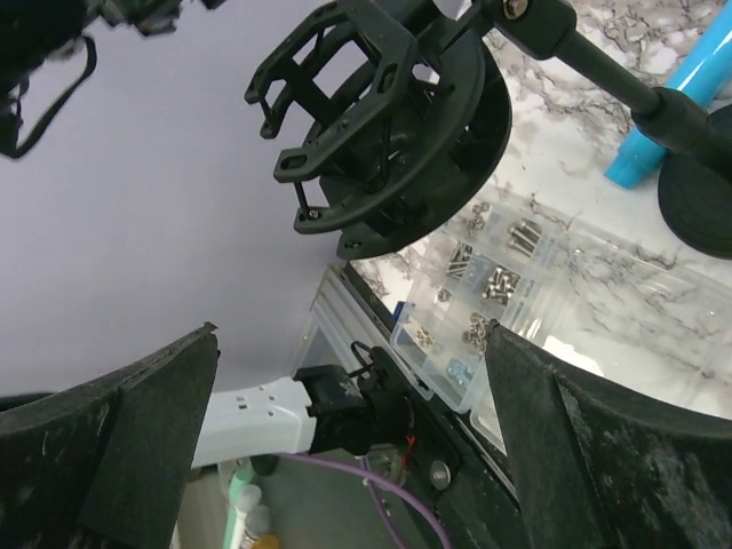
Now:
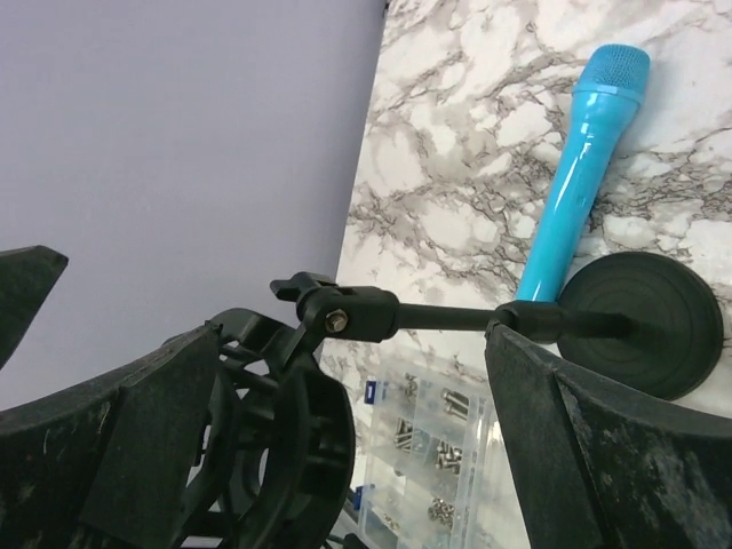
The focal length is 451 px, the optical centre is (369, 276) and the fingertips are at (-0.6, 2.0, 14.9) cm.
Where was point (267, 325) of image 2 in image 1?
[429, 9]
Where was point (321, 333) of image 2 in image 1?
[496, 17]
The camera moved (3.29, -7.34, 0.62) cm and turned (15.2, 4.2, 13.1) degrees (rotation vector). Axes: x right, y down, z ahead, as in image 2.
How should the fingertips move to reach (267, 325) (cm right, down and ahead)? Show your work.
Same point in image 1: (429, 9)
Lens distortion: small
With the camera's turn undone = (429, 9) rotated by (-15.2, -4.2, -13.1) degrees = (349, 149)
Disparity in y = 149 - 325 = -176 px
Pixels from centre = 149 - 276 = -127 px
Depth = (focal length · move down - pixels from centre · move ahead) / disparity = (451 · (-7.34) - (-127) · 0.62) / (-176) = (-3310.34 - (-78.74)) / (-176) = -3231.6 / (-176) = 18.4 cm
Right of the camera = (x - centre x) · depth / focal length = (267 - 369) · 18.4 / 451 = -4.2 cm
Down from the camera = (y - centre y) · depth / focal length = (325 - 276) · 18.4 / 451 = 2.0 cm
From the fingertips = (right, down, depth) - fingertips = (-4.2, 2.0, 18.4) - (-0.6, 2.0, 14.9) = (-3.6, 0.0, 3.5) cm
Would closing now pinch that exact spot? no
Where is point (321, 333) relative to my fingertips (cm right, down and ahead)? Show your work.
Same point in image 1: (496, 17)
Lens distortion: small
With the camera's turn undone = (496, 17) rotated by (-15.2, -4.2, -13.1) degrees = (408, 144)
Disparity in y = 144 - 333 = -189 px
Pixels from centre = 144 - 276 = -132 px
Depth = (focal length · move down - pixels from centre · move ahead) / disparity = (451 · (-7.34) - (-132) · 0.62) / (-189) = (-3310.34 - (-81.84)) / (-189) = -3228.5 / (-189) = 17.1 cm
Right of the camera = (x - centre x) · depth / focal length = (321 - 369) · 17.1 / 451 = -1.8 cm
Down from the camera = (y - centre y) · depth / focal length = (333 - 276) · 17.1 / 451 = 2.2 cm
From the fingertips = (right, down, depth) - fingertips = (-1.8, 2.2, 17.1) - (-0.6, 2.0, 14.9) = (-1.2, 0.2, 2.2) cm
Would closing now pinch that exact spot? maybe
